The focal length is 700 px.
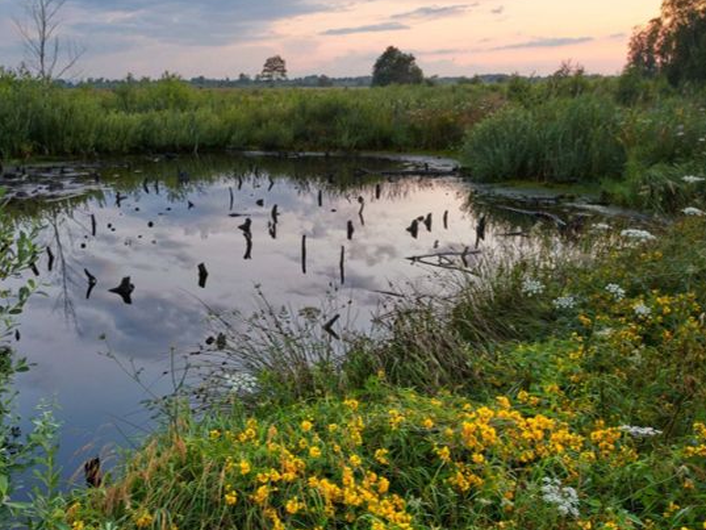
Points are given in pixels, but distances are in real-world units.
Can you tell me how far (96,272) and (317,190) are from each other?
7193 mm

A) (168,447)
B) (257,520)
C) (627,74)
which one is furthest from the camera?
(627,74)

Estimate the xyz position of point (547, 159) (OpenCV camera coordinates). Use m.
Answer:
(4.06, -2.22, 15.14)

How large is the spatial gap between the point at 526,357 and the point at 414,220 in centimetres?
572

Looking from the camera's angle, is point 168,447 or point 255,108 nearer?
point 168,447

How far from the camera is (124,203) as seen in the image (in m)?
13.0

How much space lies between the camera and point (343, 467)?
3.28 m

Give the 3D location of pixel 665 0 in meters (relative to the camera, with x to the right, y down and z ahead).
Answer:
(27.46, -23.39, 64.57)

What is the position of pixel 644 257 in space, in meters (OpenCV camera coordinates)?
(2.82, -0.08, 7.09)

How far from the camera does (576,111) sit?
15.2 meters

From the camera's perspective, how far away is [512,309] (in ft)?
22.1

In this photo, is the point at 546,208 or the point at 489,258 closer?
the point at 489,258

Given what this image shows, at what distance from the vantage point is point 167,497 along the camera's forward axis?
3423mm

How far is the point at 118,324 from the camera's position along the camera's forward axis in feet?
22.3

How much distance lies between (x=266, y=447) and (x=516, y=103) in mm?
18927

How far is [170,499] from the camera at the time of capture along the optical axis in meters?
3.38

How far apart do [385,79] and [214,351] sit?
6864 cm

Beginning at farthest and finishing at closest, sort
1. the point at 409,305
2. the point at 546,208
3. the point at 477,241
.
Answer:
the point at 546,208 → the point at 477,241 → the point at 409,305

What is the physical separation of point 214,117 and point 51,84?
5515 millimetres

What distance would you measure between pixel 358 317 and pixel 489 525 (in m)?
3.80

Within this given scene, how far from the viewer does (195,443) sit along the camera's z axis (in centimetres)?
383

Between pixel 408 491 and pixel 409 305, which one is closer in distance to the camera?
pixel 408 491

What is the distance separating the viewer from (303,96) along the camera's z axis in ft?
83.6
